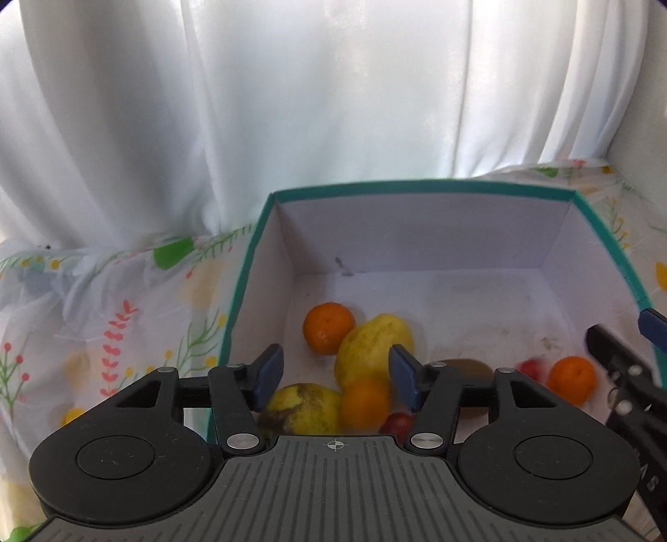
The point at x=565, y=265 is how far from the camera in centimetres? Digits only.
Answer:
25.1
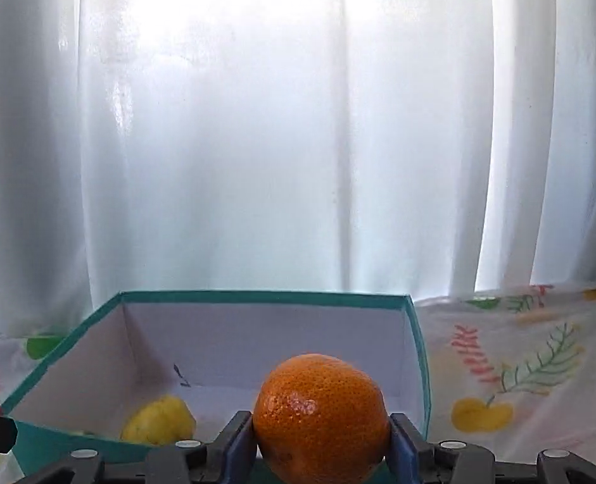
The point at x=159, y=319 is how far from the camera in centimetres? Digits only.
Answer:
45.5
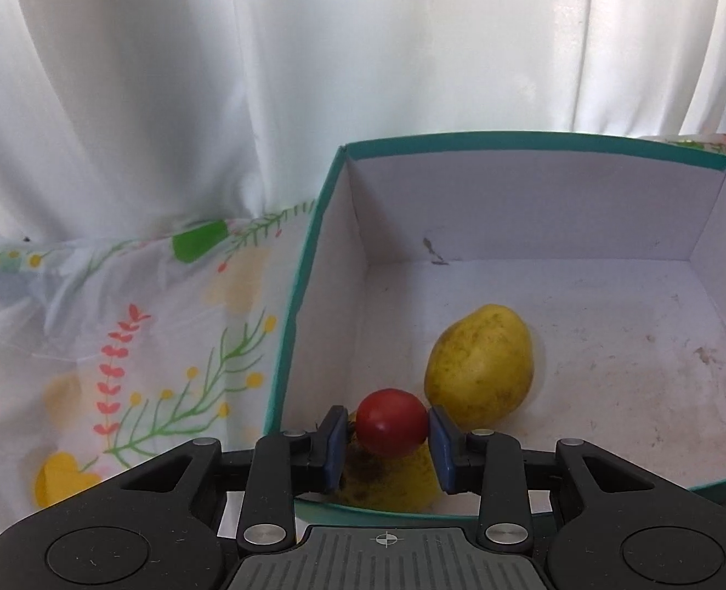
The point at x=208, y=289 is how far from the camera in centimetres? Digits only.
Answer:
33.7
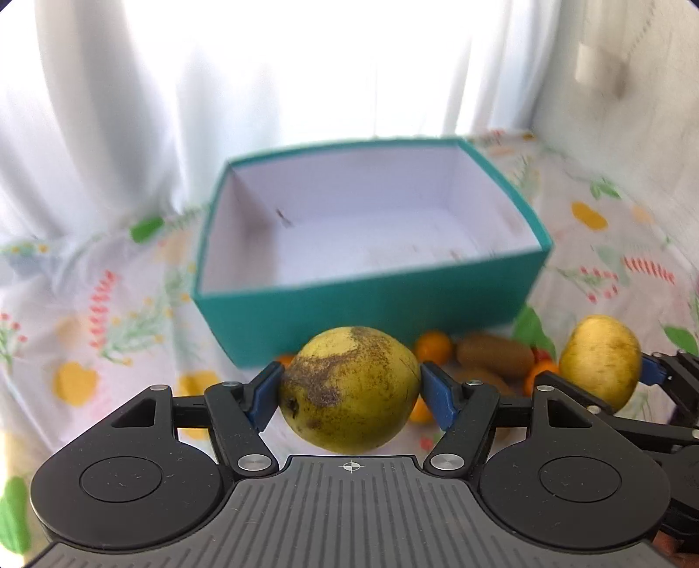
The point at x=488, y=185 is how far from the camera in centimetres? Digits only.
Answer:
32.4
